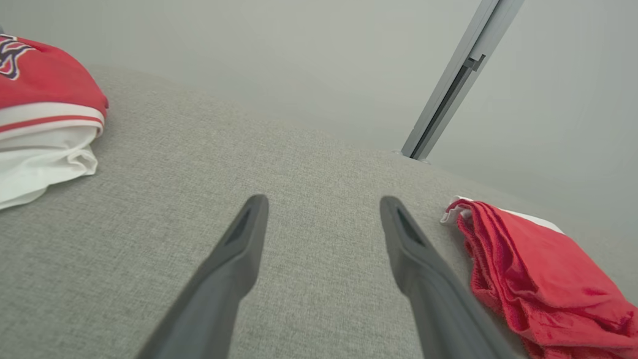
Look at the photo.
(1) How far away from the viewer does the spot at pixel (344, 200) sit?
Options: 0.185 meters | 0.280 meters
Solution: 0.280 meters
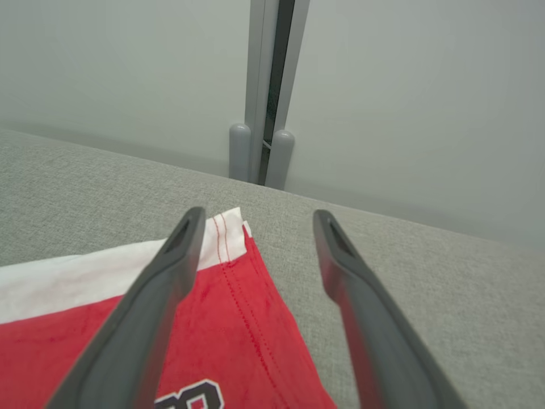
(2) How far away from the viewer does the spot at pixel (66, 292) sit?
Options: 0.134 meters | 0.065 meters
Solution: 0.134 meters
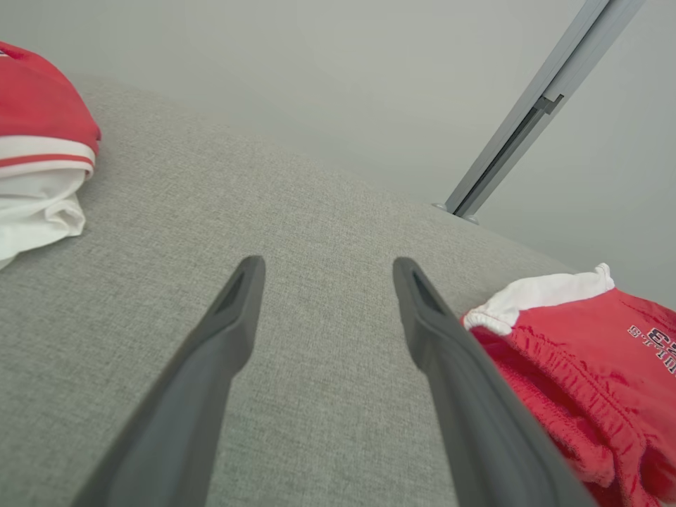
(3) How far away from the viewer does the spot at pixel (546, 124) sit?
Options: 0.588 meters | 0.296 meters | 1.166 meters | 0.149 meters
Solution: 0.588 meters
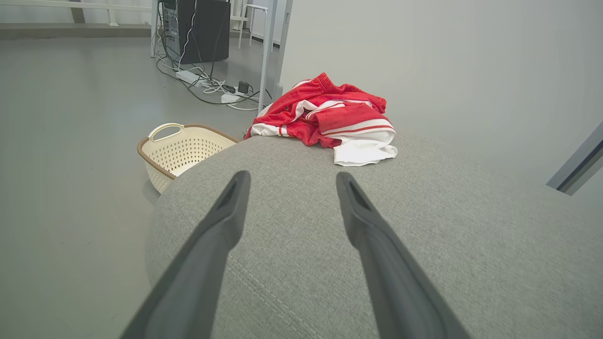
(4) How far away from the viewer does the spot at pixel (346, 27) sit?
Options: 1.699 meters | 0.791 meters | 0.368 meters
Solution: 0.791 meters
